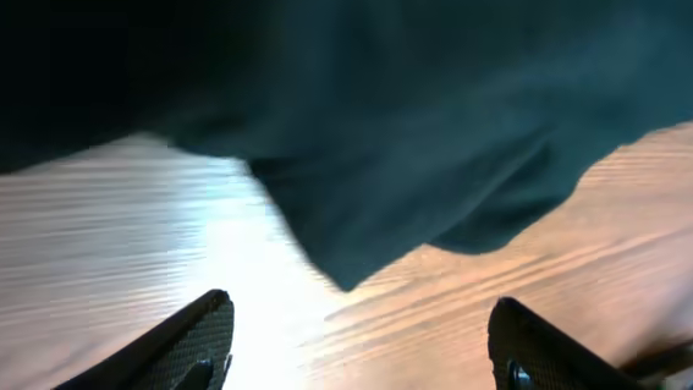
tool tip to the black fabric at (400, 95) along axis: 3.6 in
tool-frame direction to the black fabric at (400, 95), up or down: up
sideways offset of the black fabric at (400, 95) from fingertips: 0.6 in to the right
